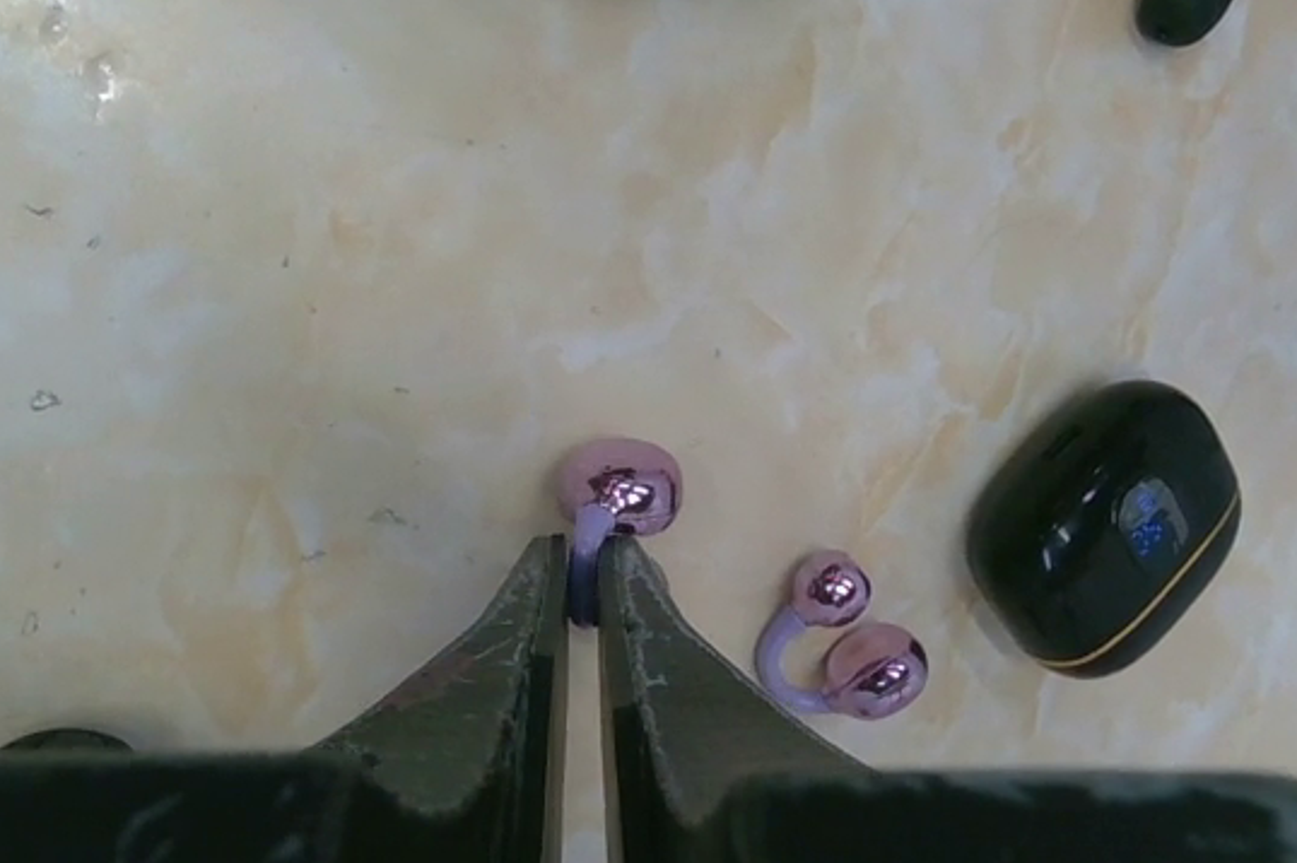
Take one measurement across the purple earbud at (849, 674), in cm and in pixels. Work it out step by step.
Real size: about 2.6 cm
Edge pixels: (791, 599), (882, 718)
Apparent size = sqrt((882 - 791)^2 + (718 - 599)^2) = 150 px
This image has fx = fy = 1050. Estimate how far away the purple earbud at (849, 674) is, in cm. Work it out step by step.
Depth = focal length * real size / apparent size = 1050 * 2.6 / 150 = 18.2 cm
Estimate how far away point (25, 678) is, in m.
0.132
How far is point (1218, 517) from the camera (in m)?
0.189
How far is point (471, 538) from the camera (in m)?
0.154
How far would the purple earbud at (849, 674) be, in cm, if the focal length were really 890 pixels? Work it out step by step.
Depth = focal length * real size / apparent size = 890 * 2.6 / 150 = 15.4 cm
